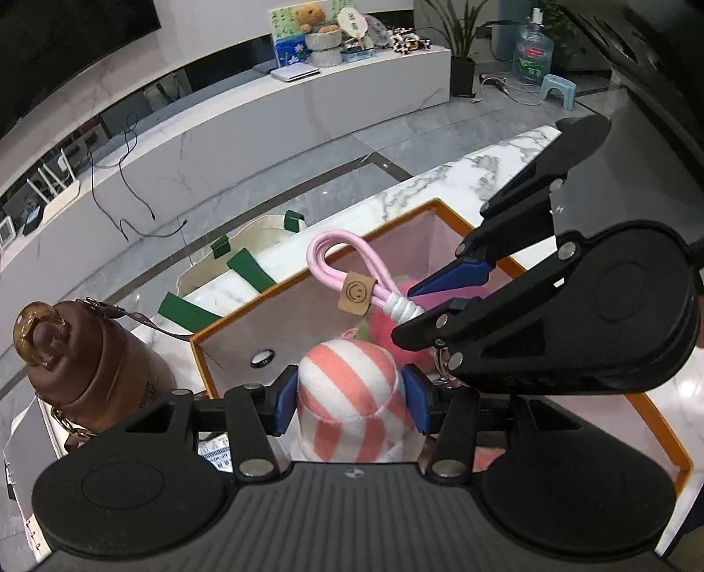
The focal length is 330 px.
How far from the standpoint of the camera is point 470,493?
5.4cm

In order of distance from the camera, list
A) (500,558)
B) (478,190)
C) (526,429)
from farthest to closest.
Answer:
(478,190) > (526,429) > (500,558)

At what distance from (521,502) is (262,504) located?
0.048m

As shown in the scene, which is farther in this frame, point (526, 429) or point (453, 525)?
point (526, 429)

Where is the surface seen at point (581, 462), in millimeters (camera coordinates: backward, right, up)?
(-54, 49, -35)

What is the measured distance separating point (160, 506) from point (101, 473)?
18 millimetres

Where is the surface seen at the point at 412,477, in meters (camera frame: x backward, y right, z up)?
(-0.060, 0.011, -0.036)

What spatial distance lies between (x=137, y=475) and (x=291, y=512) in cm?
3.4

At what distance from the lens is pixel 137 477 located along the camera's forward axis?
1.97 inches

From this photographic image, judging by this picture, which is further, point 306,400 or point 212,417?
point 306,400

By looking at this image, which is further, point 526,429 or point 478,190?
point 478,190

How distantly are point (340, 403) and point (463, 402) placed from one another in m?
0.049

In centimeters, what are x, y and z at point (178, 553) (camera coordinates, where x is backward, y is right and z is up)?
(-3.6, -2.9, -4.1)

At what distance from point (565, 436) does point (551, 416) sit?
0.050 feet

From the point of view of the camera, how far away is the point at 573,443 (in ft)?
0.199

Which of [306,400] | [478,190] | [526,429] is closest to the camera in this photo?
[526,429]

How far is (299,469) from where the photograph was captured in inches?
2.44

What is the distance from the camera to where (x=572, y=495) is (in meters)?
0.046

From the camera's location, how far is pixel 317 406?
12.1 cm

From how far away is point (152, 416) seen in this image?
79 millimetres

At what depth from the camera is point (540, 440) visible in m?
0.065

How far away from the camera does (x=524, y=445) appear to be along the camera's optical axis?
0.212ft

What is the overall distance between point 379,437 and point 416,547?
0.082 metres
